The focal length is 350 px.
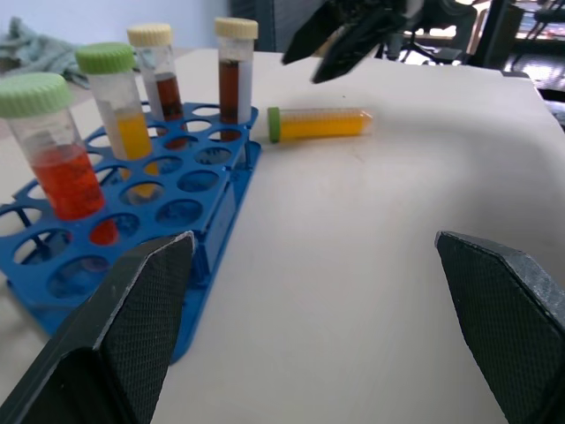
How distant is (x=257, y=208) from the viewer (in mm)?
280

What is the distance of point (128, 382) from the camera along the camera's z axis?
0.062m

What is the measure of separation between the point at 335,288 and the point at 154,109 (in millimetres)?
219

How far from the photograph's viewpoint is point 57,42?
559 mm

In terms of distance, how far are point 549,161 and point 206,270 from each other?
338 mm

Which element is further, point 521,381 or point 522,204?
point 522,204

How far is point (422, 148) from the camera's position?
357 millimetres

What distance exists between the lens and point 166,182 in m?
0.232

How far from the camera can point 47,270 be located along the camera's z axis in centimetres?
17.1

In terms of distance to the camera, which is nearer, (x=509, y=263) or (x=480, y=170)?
(x=509, y=263)

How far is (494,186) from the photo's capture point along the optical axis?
11.79 inches

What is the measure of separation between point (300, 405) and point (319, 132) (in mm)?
279

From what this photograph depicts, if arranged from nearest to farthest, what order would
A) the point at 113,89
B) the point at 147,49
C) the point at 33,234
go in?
the point at 33,234, the point at 113,89, the point at 147,49

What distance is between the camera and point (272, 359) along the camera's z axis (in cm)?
17.6

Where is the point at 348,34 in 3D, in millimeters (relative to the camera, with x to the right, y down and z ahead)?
(52, -144, 282)

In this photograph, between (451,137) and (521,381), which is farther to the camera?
(451,137)

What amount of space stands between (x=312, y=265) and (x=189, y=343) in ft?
0.288

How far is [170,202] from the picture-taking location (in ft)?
0.698

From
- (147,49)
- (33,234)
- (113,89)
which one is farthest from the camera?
(147,49)

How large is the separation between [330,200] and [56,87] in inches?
7.69

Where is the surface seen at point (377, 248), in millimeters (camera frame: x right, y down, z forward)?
(64, 24, 239)

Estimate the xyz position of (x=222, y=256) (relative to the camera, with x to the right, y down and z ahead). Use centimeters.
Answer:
(-4.0, 2.9, 23.6)

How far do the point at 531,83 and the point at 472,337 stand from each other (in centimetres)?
61.1
